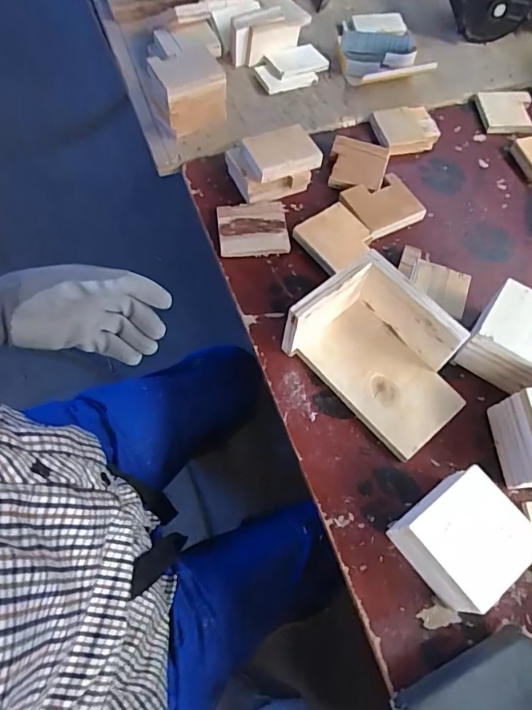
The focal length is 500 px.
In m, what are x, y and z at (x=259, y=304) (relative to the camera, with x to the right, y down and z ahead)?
(-0.008, -0.062, 0.611)

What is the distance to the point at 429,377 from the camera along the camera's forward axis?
57.3 centimetres

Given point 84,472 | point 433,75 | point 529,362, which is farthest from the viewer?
point 433,75

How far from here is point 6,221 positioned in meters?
1.40

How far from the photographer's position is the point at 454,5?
0.81 meters

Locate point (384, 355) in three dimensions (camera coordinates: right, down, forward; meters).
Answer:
(0.139, 0.000, 0.584)

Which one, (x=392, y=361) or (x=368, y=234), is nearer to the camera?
(x=392, y=361)

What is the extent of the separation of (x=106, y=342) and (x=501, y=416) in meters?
0.43

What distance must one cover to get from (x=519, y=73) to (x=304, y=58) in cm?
34.4

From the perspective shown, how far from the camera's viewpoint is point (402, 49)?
77.7cm

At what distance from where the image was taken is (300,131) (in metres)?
0.66

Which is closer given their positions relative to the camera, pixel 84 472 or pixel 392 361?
pixel 84 472

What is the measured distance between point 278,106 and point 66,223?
2.816 ft

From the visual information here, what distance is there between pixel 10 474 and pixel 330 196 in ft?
1.82

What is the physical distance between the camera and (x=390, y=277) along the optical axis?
53.5cm

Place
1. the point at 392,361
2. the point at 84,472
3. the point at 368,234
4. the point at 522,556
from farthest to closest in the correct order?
the point at 368,234 > the point at 392,361 > the point at 522,556 > the point at 84,472

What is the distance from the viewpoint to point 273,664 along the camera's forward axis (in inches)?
38.53

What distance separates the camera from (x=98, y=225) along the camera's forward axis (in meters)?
1.36

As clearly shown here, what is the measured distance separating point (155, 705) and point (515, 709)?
0.32 m

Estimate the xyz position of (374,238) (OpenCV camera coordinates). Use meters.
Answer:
(0.143, -0.153, 0.651)

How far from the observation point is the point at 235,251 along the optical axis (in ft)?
2.08

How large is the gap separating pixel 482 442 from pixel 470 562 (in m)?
0.17

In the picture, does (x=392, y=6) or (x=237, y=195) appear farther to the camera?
(x=392, y=6)
